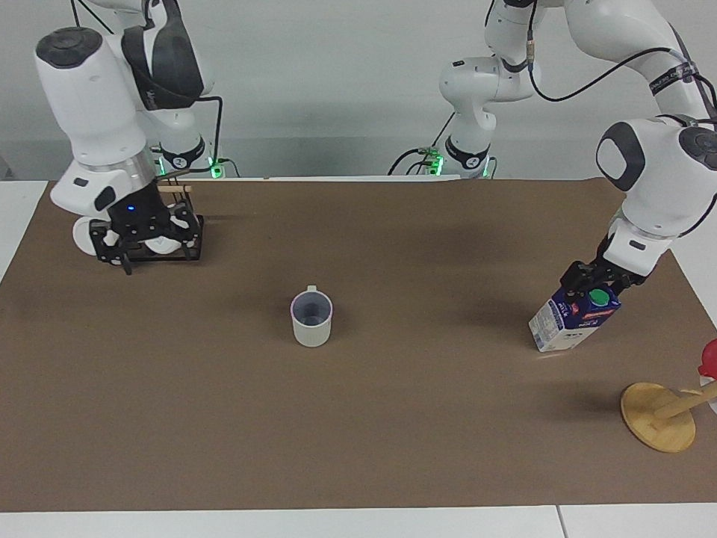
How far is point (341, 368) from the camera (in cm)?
93.1
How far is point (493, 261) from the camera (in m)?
1.090
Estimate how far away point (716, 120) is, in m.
0.667
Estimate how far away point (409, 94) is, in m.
1.754
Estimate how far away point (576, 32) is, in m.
0.743
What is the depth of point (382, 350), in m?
0.959
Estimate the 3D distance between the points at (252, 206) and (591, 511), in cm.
95.7
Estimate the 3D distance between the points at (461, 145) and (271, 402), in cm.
87.1
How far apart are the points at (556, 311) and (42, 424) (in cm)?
100.0
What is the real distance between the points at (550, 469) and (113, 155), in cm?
86.7
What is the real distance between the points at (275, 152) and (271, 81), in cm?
32.8
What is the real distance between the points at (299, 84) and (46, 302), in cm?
114.1
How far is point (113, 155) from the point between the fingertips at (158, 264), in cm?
23.0
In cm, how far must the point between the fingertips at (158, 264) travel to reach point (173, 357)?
28.0
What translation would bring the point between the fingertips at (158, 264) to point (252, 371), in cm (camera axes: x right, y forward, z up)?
11.8, 19.0, -21.5
